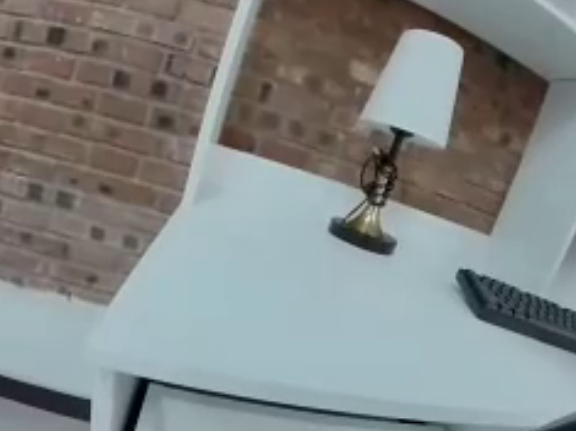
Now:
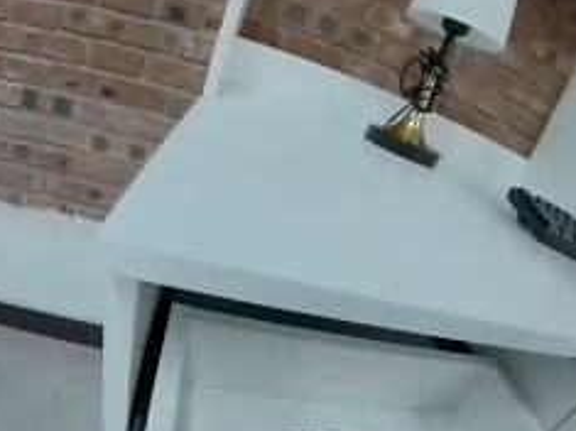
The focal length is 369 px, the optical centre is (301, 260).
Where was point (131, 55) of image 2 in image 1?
[125, 157]
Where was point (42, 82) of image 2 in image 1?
[47, 177]
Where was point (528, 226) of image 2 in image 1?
[471, 305]
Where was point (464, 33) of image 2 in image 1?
[409, 137]
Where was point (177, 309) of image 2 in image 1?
[152, 392]
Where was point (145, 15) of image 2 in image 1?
[137, 123]
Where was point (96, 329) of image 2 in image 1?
[86, 404]
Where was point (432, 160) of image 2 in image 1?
[389, 248]
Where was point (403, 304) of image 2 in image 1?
[303, 388]
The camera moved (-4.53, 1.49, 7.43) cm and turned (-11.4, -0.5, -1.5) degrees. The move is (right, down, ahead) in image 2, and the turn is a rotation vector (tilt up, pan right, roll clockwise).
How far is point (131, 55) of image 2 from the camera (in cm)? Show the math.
Same point in image 1: (125, 157)
Lens distortion: too large to triangulate
Estimated depth ≈ 63.5 cm
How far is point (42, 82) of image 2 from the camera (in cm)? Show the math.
Same point in image 1: (47, 177)
Lens distortion: too large to triangulate
Estimated depth ≈ 62.6 cm
